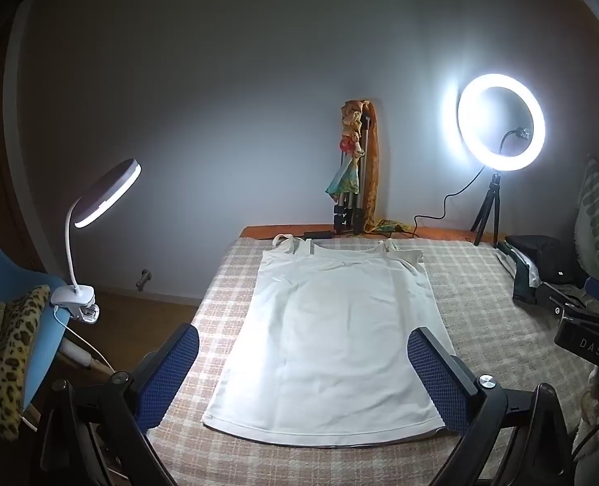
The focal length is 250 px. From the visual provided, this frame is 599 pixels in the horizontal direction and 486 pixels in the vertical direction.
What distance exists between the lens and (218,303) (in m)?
0.453

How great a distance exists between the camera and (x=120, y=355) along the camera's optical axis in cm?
71.9

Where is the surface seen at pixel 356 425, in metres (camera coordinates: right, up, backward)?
(0.069, -0.220, -0.238)

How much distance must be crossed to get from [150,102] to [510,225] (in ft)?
3.982

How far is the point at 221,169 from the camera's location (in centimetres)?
64.8

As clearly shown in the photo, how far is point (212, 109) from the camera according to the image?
1.847 ft

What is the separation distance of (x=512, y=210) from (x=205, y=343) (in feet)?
3.091

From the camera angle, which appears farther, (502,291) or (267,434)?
(502,291)

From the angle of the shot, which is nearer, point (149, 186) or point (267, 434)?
point (267, 434)

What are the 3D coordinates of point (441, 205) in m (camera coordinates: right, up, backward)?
(0.407, 0.109, -0.637)

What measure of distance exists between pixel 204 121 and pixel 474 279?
0.770 m

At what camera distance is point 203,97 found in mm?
545

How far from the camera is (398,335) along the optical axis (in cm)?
35.6

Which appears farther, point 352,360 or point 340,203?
point 340,203

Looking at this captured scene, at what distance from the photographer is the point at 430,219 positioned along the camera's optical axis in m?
0.661

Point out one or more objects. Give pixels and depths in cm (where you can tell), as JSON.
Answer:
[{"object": "clip lamp", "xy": [102, 194], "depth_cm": 18.4}, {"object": "blue chair", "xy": [7, 280]}, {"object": "checked bed cover", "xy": [483, 296], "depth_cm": 40.9}]

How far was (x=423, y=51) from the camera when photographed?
1.413 feet

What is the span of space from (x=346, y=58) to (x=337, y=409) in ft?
2.254
